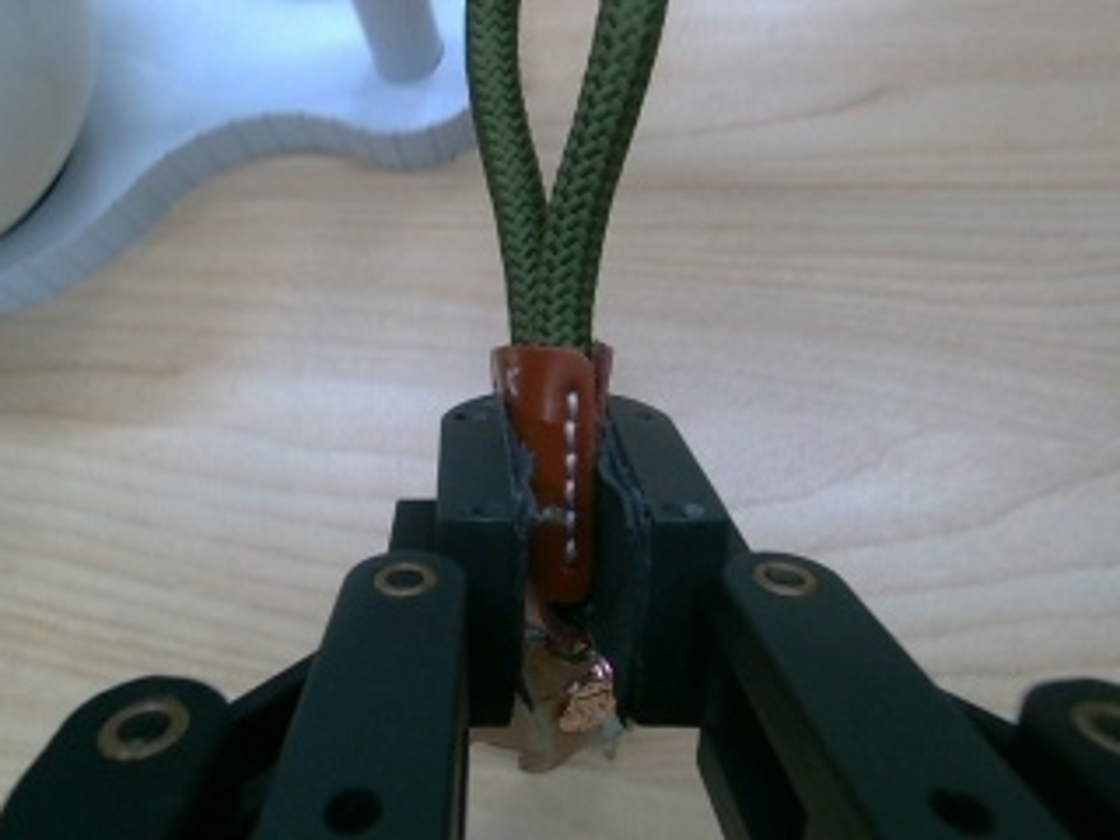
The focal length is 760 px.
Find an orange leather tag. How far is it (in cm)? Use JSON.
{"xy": [547, 376], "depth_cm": 8.8}
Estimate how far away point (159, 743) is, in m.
0.05
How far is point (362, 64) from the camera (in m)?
0.22
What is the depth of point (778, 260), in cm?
19.5
